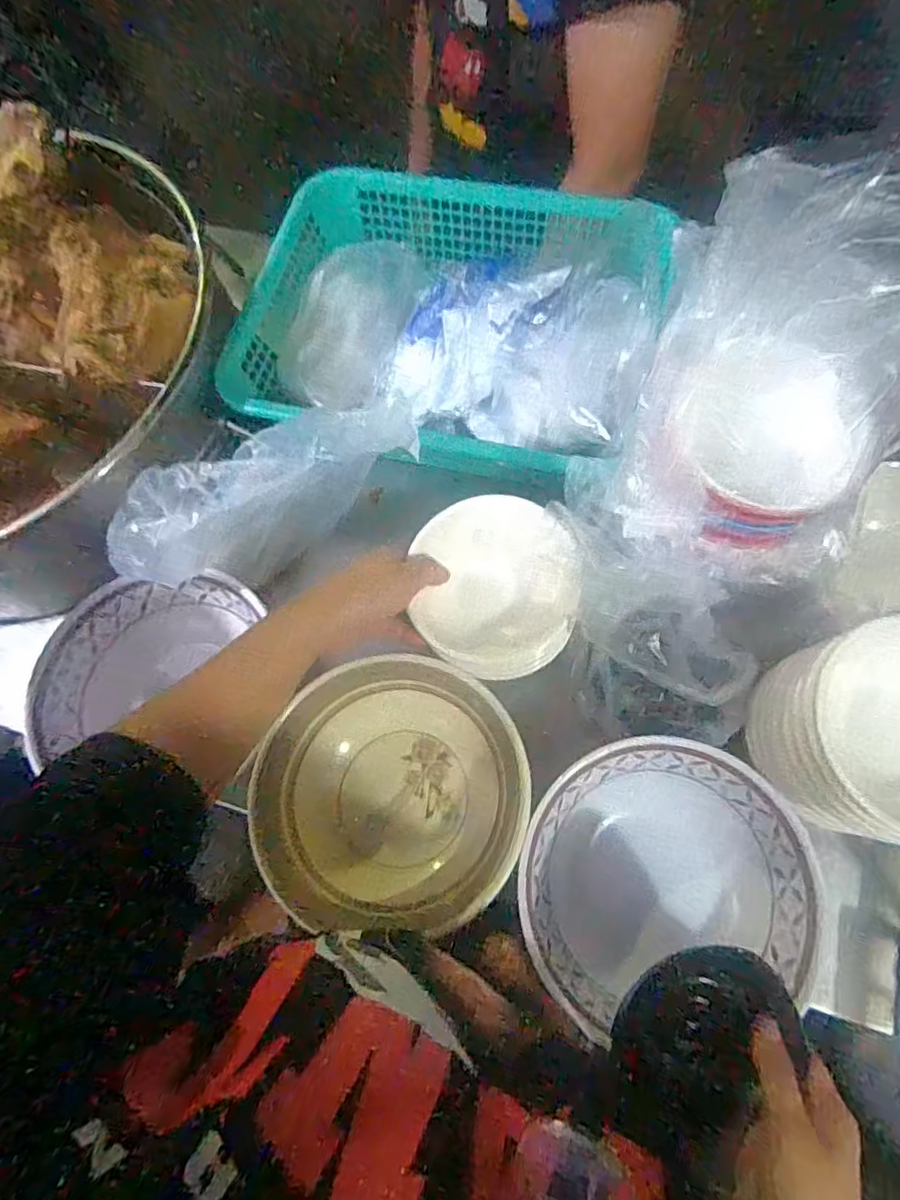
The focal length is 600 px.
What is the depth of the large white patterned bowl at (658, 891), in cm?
42.7
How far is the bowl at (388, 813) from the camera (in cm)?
45.5
